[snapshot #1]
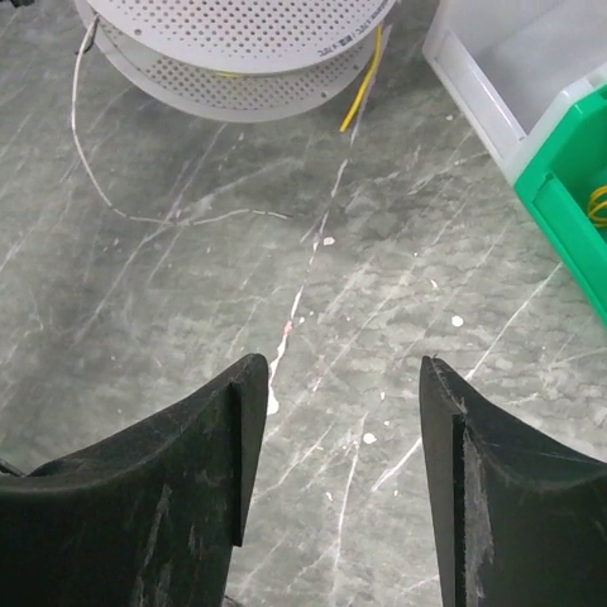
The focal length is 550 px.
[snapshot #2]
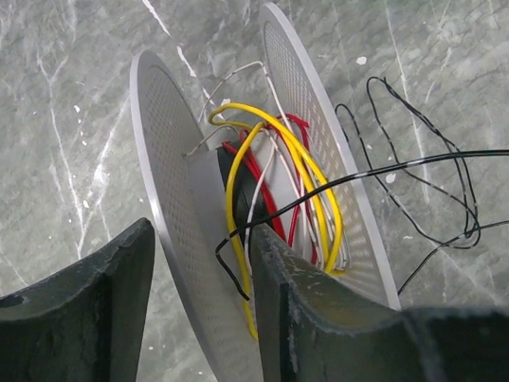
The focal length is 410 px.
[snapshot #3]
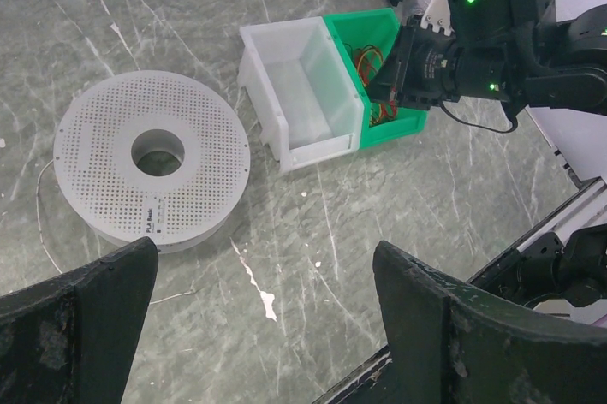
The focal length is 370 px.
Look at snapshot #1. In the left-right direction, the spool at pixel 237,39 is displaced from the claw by six centimetres to the left.
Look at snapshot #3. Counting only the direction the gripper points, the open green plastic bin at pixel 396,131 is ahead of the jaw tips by thirty-four centimetres.
